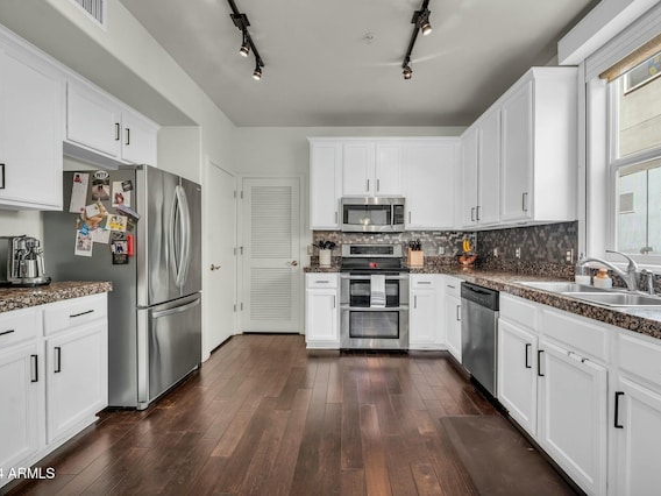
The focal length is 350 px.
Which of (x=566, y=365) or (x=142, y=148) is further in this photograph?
(x=142, y=148)

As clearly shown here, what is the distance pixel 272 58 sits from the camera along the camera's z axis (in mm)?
2991

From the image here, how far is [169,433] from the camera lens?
2.24 metres

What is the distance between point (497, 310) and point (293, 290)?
2734mm

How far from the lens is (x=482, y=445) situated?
205cm

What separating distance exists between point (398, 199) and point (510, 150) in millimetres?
1488

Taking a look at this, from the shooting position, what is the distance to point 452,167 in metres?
4.09

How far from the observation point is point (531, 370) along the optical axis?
6.59ft

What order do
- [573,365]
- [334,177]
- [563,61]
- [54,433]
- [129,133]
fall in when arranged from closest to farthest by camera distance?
[573,365] < [54,433] < [563,61] < [129,133] < [334,177]

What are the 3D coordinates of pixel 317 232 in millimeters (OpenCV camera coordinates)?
(-165, -203, 4576)

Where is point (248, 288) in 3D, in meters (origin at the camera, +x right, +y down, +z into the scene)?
(-1.08, 0.53, 4.71)

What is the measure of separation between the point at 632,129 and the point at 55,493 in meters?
3.81

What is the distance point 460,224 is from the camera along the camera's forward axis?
161 inches

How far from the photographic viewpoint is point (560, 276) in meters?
2.69

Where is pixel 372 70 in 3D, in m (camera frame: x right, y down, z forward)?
(0.38, -1.59, 3.14)

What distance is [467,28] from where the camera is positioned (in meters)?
2.50

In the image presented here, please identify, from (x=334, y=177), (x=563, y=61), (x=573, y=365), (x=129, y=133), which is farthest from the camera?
(x=334, y=177)

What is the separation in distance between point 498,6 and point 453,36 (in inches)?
15.3

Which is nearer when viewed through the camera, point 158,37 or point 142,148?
point 158,37

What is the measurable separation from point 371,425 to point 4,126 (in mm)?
2752

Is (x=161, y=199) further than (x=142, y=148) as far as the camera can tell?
No

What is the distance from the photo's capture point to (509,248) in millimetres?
3600

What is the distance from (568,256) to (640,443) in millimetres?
1670
